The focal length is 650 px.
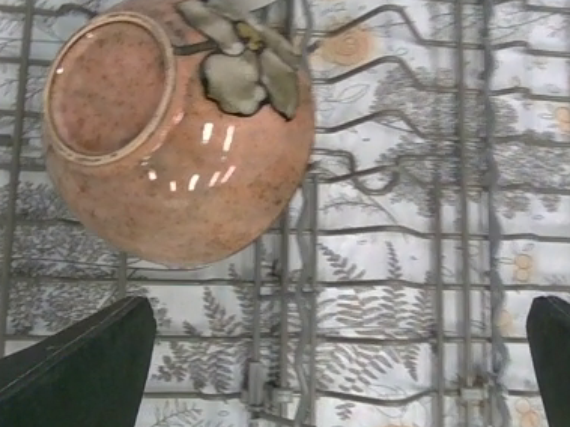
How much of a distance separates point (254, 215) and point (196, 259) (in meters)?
0.036

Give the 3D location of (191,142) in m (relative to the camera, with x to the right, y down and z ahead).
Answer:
(-0.036, -0.028, 0.259)

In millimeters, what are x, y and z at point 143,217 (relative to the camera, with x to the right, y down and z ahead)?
(-57, 2, 272)

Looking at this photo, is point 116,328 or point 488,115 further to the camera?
point 488,115

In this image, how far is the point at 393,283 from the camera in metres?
0.358

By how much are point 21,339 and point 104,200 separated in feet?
0.358

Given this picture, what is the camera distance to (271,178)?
0.277 metres

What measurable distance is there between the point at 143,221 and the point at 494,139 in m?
0.209

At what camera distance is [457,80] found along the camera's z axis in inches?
14.91

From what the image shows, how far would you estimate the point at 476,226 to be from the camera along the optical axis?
367 millimetres

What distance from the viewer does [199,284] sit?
0.351 meters

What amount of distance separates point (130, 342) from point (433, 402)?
255mm

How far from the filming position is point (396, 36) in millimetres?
382

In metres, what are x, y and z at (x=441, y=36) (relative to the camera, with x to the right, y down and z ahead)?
(0.095, -0.107, 0.384)

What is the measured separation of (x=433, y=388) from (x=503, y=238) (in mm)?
94

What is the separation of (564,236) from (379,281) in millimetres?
117

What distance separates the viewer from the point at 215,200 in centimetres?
26.9

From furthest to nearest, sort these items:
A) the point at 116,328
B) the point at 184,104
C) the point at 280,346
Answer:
the point at 280,346 → the point at 184,104 → the point at 116,328

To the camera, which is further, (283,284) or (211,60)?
(283,284)

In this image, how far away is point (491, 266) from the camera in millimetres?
361

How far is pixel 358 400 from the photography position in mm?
348

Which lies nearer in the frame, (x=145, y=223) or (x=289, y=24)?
(x=145, y=223)

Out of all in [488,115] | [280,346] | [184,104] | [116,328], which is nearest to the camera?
[116,328]
